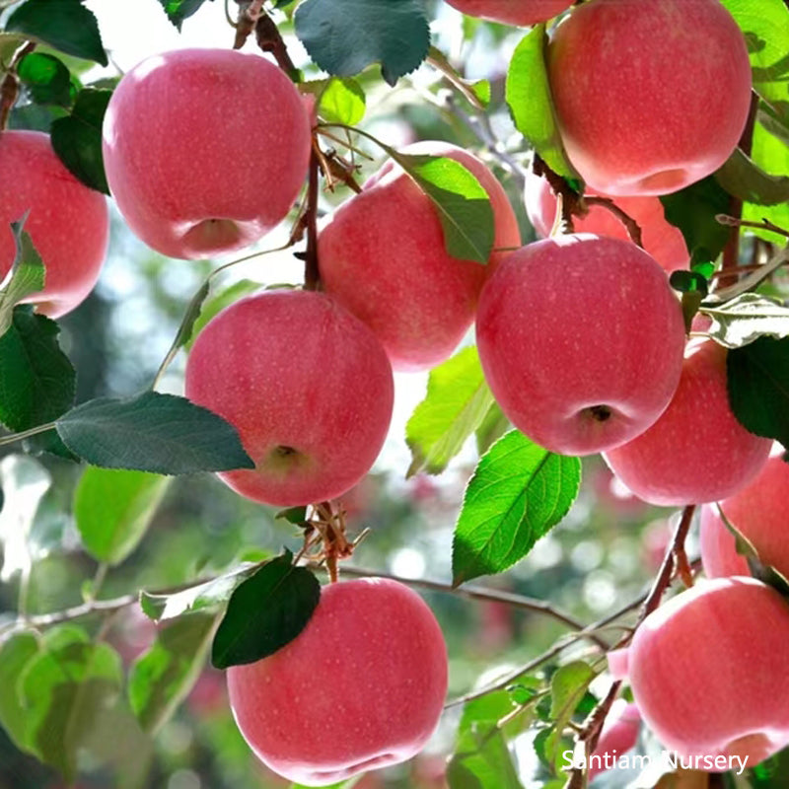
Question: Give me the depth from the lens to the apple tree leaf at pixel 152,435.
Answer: 76.3 cm.

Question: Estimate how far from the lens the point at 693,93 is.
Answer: 82.5 cm.

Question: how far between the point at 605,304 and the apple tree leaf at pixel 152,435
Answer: 16.9 cm.

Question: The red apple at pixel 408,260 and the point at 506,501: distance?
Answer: 11.1 cm.

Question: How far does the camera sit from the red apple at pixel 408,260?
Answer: 86.4 cm.

